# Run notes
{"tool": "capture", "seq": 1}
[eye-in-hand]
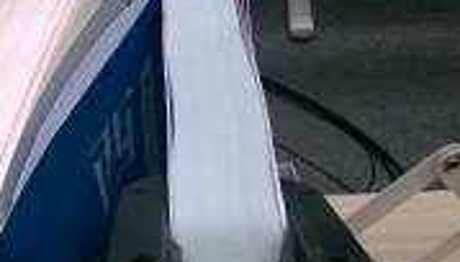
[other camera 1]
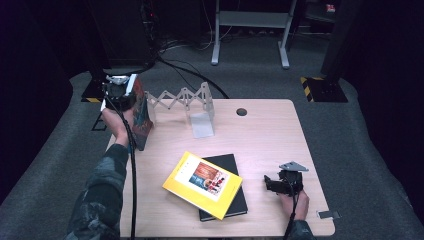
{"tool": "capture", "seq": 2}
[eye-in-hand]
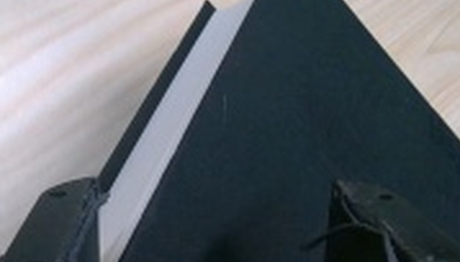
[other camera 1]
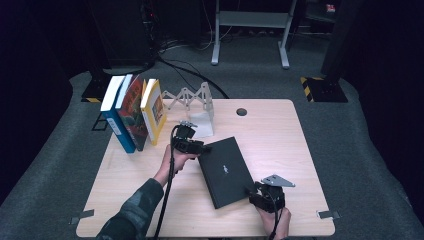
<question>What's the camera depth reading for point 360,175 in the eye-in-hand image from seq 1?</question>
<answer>1.28 m</answer>
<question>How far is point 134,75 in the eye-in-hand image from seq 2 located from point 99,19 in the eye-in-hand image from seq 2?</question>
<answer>0.03 m</answer>
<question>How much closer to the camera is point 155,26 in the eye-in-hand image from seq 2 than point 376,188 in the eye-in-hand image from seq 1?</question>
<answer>0.99 m</answer>
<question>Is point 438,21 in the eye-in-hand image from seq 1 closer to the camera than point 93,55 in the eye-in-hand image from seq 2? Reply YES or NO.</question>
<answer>NO</answer>
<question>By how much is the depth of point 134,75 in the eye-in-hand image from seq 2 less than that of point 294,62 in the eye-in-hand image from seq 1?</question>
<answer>1.39 m</answer>
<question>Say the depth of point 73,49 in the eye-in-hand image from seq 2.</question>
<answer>0.23 m</answer>
